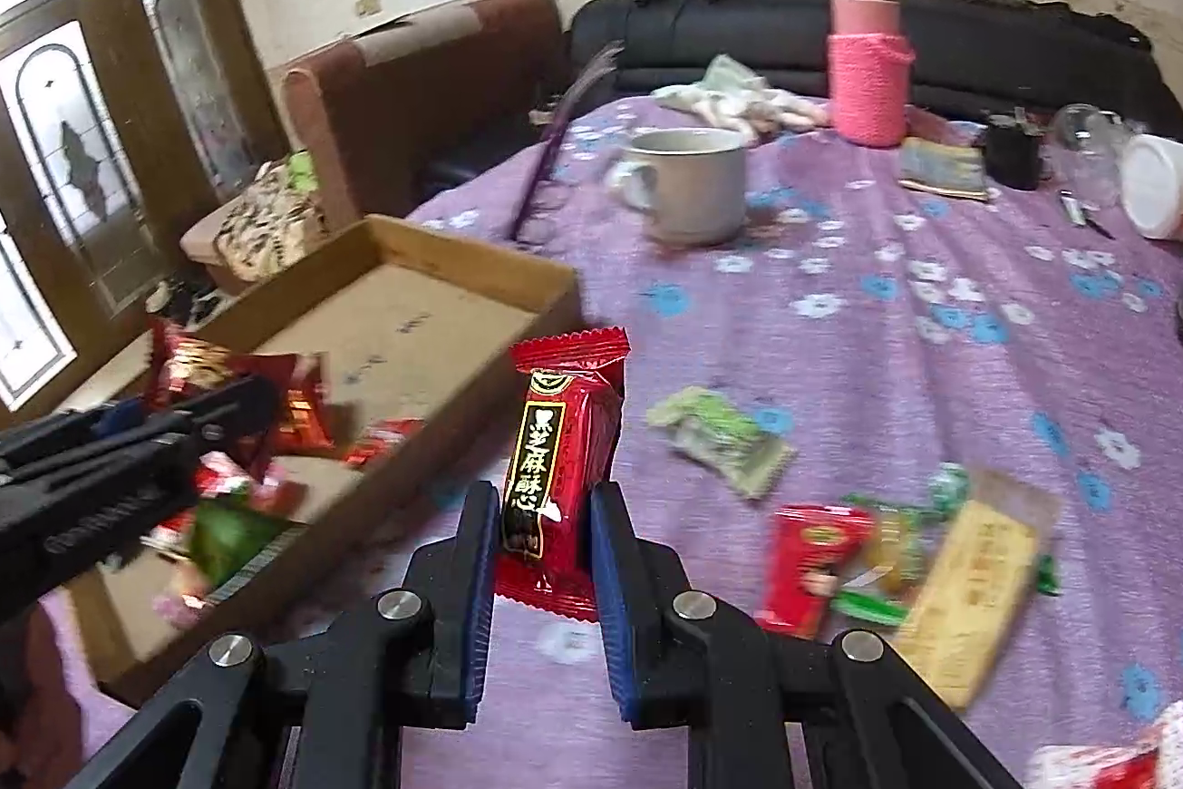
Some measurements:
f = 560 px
1. Someone faces the lens and wants the yellow cracker pack. Starting from the white mug, which way should they reach, their right or left? Return JSON.
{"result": "left"}
2. If a visual-servo error is the pale green wrapped candy at 722,439's pixel position minus the yellow cracker pack's, does the x part of that error point left or right? Return JSON.
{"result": "left"}
3. If the camera may only move in a straight line, which of the yellow cracker pack or the pale green wrapped candy at 722,439 is the longer trip to bump? Return JSON.
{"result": "the pale green wrapped candy"}
